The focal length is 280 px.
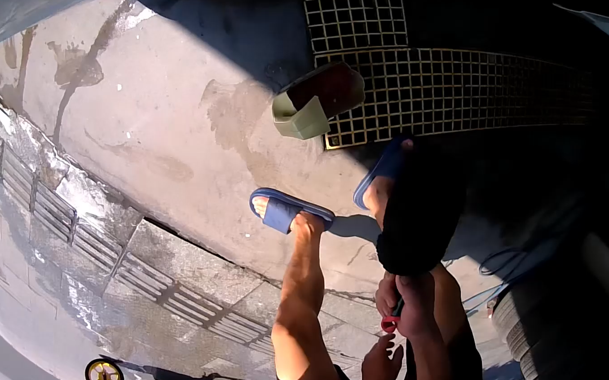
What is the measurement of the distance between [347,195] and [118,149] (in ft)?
2.589

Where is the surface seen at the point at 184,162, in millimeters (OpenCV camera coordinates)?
(-375, -91, 802)

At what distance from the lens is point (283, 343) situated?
475 mm

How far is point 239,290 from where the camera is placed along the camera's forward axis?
3.866 ft

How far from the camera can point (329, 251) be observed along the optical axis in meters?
1.109

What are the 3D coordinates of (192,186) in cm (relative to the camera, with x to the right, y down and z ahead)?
(-37.0, -1.6, 86.0)

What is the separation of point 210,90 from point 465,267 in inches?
52.06

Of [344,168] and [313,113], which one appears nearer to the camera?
[313,113]

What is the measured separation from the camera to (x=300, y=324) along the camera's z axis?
0.503m

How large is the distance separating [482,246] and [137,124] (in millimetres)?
1495

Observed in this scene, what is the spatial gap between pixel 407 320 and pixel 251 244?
2.550ft

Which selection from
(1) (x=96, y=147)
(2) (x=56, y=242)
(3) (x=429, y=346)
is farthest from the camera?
(2) (x=56, y=242)

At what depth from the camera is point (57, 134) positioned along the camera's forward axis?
2.352 ft

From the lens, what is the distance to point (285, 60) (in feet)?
2.136

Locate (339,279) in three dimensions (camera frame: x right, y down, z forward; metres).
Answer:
(0.162, 0.403, 1.197)

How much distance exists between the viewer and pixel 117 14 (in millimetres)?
520

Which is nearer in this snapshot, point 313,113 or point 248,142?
point 313,113

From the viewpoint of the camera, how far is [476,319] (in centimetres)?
157.0

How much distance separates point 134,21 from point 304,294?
2.811ft

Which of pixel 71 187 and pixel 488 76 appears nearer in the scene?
pixel 488 76

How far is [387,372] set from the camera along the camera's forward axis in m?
0.441

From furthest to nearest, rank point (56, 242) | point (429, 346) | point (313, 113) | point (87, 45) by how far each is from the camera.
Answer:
point (56, 242) > point (87, 45) > point (313, 113) > point (429, 346)

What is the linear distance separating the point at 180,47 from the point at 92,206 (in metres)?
0.762
